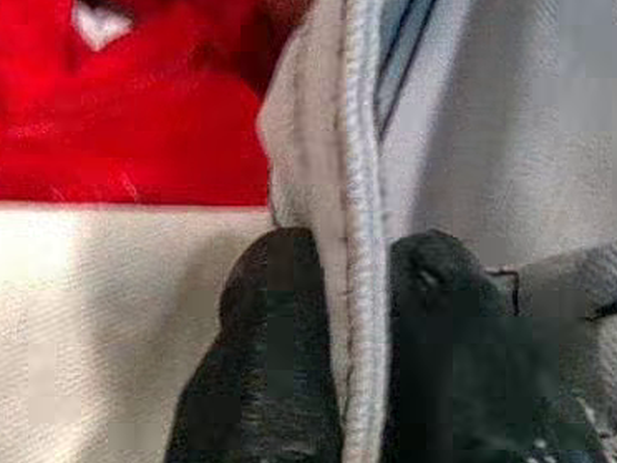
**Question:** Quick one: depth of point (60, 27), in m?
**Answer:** Somewhere near 0.253 m.

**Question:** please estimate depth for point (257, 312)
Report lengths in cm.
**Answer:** Close to 6.7 cm.

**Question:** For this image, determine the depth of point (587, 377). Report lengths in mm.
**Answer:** Point (587, 377) sits about 85 mm away.

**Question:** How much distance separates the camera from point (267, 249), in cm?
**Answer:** Approximately 7.7 cm.

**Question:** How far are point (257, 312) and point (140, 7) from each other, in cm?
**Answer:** approx 23.6 cm

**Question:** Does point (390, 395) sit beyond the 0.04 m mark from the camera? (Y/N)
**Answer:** Y

